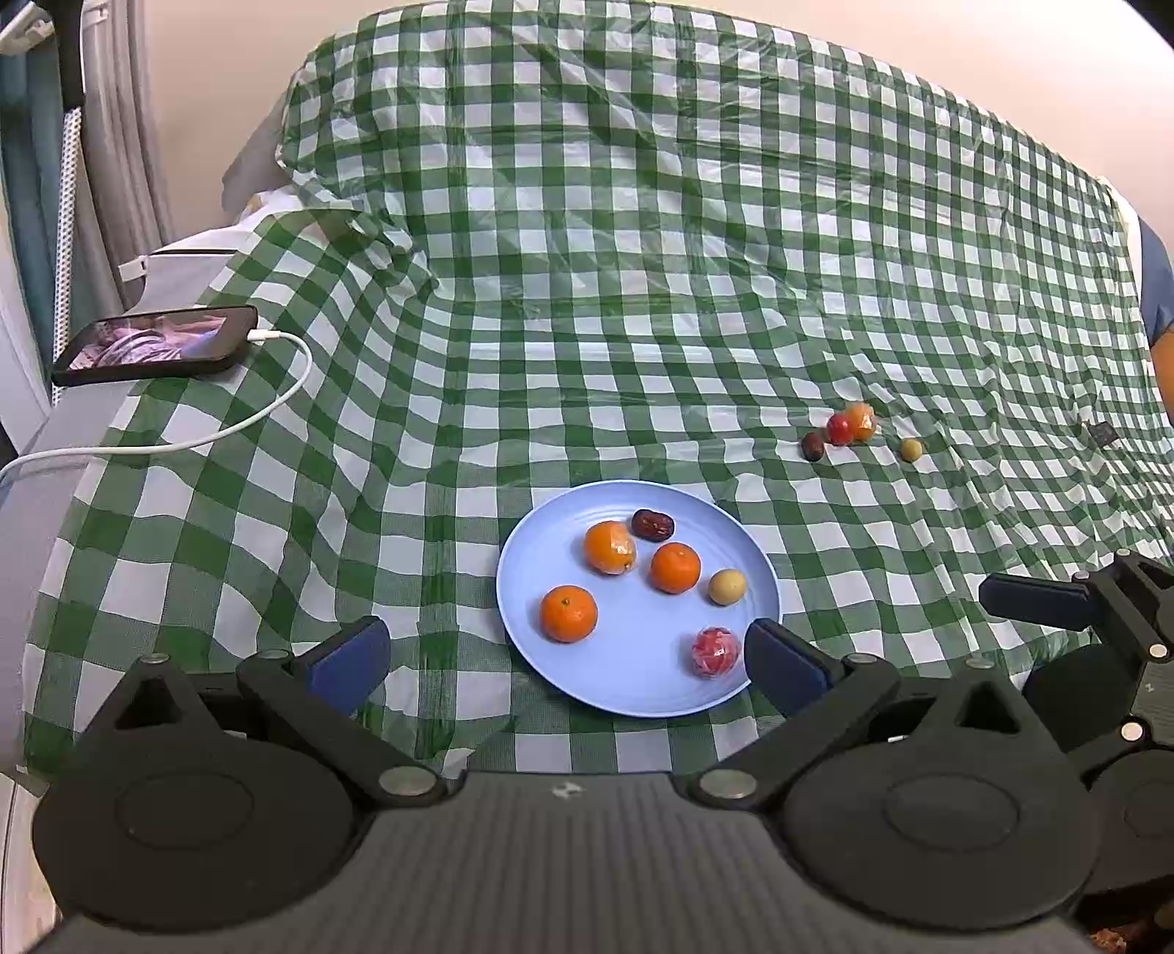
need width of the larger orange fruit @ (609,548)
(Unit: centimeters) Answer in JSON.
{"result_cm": 3.7}
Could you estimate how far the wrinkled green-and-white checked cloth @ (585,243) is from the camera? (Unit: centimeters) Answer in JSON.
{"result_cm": 63.9}
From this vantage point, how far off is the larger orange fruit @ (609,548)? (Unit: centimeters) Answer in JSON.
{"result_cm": 38.4}
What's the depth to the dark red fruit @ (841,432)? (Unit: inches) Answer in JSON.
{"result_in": 20.6}
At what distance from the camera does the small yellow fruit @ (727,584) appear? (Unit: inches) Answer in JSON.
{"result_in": 14.7}
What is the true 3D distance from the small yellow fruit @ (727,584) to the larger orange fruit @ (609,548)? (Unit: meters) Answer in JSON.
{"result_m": 0.089}
